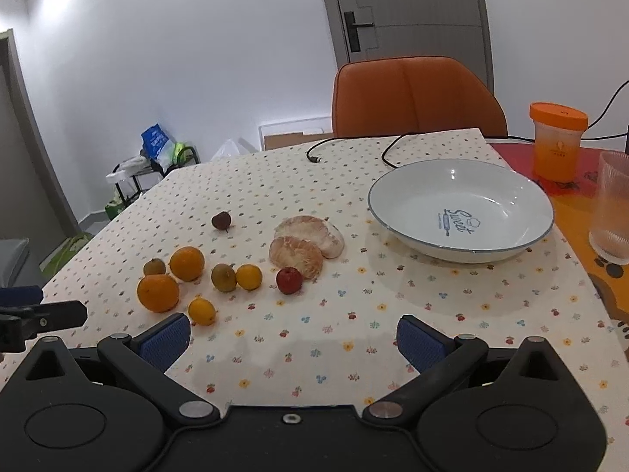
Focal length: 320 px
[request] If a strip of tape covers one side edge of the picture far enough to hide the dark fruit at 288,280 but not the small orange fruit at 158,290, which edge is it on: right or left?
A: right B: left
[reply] A
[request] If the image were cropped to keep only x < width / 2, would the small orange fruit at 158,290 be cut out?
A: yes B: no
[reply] B
